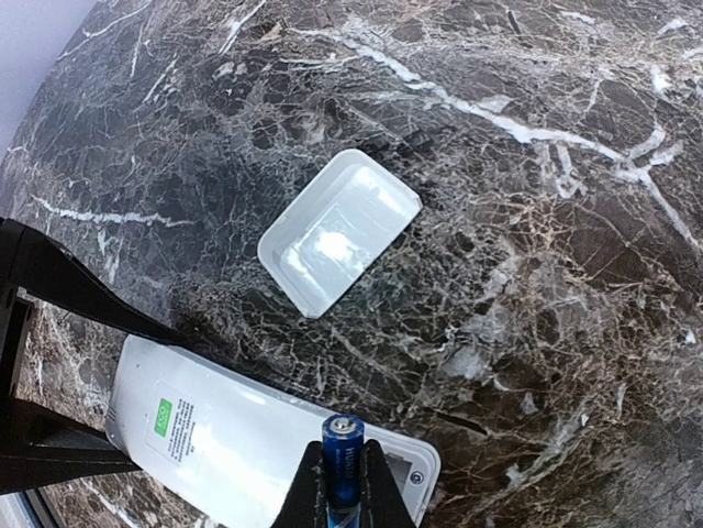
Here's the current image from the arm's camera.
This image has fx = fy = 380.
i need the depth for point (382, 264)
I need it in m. About 0.13 m
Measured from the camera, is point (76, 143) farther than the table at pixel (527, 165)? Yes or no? Yes
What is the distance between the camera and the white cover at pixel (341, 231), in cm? About 14 cm
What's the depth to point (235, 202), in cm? About 17 cm
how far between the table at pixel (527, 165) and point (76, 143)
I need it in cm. About 35 cm
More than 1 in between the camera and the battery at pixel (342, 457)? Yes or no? Yes
